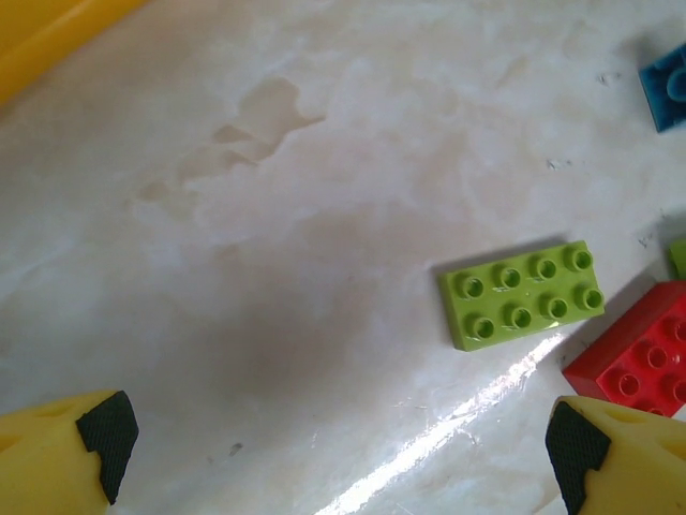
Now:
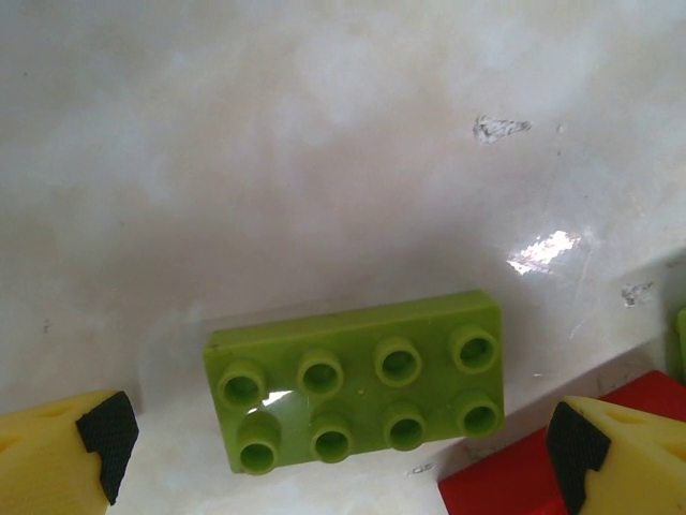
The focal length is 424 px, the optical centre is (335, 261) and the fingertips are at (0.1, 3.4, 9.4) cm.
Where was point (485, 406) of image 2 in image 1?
[594, 290]
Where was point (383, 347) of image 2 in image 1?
[539, 258]
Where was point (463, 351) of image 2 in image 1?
[577, 260]
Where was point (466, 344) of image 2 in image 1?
[578, 256]
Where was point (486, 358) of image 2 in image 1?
[588, 263]
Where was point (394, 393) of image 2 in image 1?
[547, 285]
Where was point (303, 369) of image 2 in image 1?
[503, 274]
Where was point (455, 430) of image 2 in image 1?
[582, 307]
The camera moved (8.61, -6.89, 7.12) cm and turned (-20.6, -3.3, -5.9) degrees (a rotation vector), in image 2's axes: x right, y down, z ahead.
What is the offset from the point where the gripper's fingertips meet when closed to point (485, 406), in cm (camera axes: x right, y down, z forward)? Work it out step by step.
In image 1: (594, 290)
Lens distortion: small
With the camera's turn undone = (594, 290) rotated by (20.6, 3.3, 5.9) degrees = (641, 163)
Disparity in y = 163 − 406 = -243 px
Pixels from centre = 163 − 261 = -98 px
Depth = (focal length × move down − pixels from centre × move ahead) ÷ disparity = (424 × (-6.89) − (-98) × 7.12) ÷ (-243) = (-2921.36 − (-697.76)) ÷ (-243) = -2223.6 ÷ (-243) = 9.2 cm
Right of the camera = (x − centre x) × depth ÷ focal length = (485 − 335) × 9.2 ÷ 424 = 3.3 cm
Down from the camera = (y − centre y) × depth ÷ focal length = (406 − 261) × 9.2 ÷ 424 = 3.1 cm
From the fingertips = (right, down, depth) − fingertips = (3.3, 3.1, 9.2) − (0.1, 3.4, 9.4) = (3.2, -0.3, -0.2) cm
Between the fingers? maybe
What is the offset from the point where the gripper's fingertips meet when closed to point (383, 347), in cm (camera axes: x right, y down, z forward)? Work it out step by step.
In image 1: (539, 258)
Lens distortion: small
With the camera's turn undone = (539, 258) rotated by (20.6, 3.3, 5.9) degrees = (592, 121)
Disparity in y = 121 − 347 = -226 px
Pixels from centre = 121 − 261 = -140 px
Depth = (focal length × move down − pixels from centre × move ahead) ÷ disparity = (424 × (-6.89) − (-140) × 7.12) ÷ (-226) = (-2921.36 − (-996.8)) ÷ (-226) = -1924.56 ÷ (-226) = 8.5 cm
Right of the camera = (x − centre x) × depth ÷ focal length = (383 − 335) × 8.5 ÷ 424 = 1.0 cm
Down from the camera = (y − centre y) × depth ÷ focal length = (347 − 261) × 8.5 ÷ 424 = 1.7 cm
From the fingertips = (right, down, depth) − fingertips = (1.0, 1.7, 8.5) − (0.1, 3.4, 9.4) = (0.9, -1.7, -0.9) cm
Between the fingers? no
